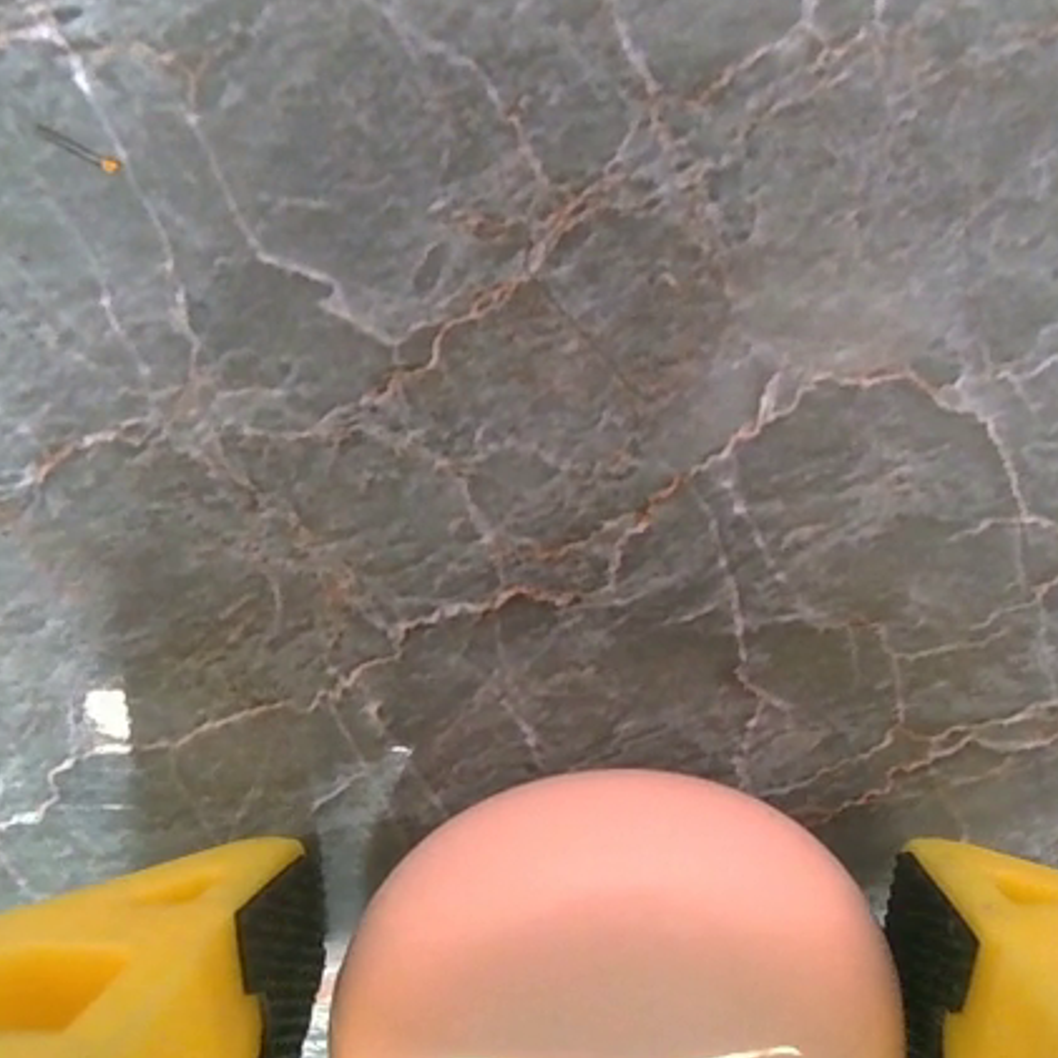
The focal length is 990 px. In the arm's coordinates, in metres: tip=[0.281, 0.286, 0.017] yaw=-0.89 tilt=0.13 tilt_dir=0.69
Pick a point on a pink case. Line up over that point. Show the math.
Pink case: pixel (619, 913)
Where the gripper would land: (602, 884)
Offset right in the picture ≈ 0.002 m
Offset up in the picture ≈ 0.012 m (measured parallel to the ground, though from here the point appears below the landing spot)
Picture right, in the arm's axes = (cos(yaw), sin(yaw)) = (cos(-0.89), sin(-0.89)) = (0.629, -0.777)
Picture up, in the arm's axes = (-sin(yaw), cos(yaw)) = (0.777, 0.629)
Move = offset right × picture right + offset up × picture up = 0.002 × (0.629, -0.777) + 0.012 × (0.777, 0.629) = (0.011, 0.006) m
Goal = tip + move = (0.281, 0.286) + (0.011, 0.006) = (0.292, 0.292) m
Length of the move = √(0.011² + 0.006²) = 0.013 m
Lined up before moving (within 0.02 m)? 0.013 < 0.02, so yes
